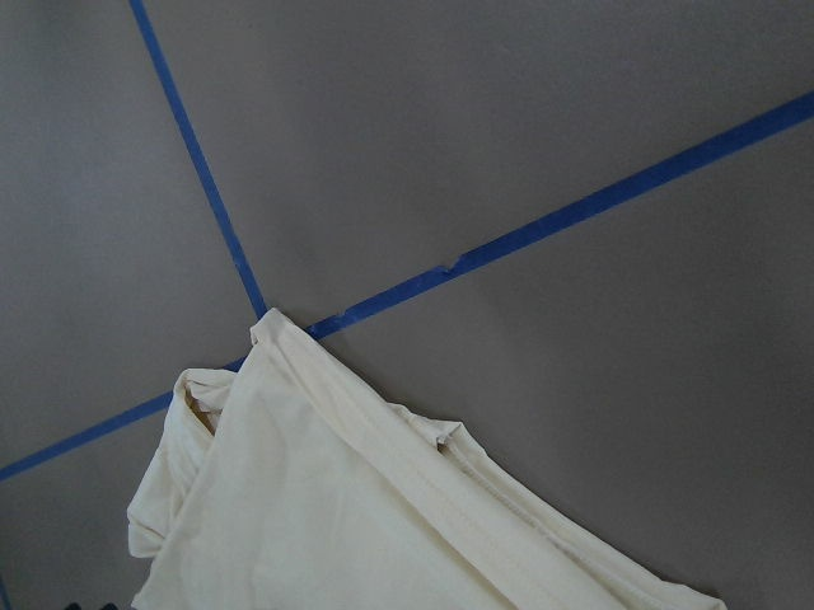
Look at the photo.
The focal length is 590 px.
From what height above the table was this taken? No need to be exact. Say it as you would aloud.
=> two hundred ninety-eight millimetres
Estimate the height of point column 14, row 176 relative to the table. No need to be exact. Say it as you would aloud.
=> zero millimetres
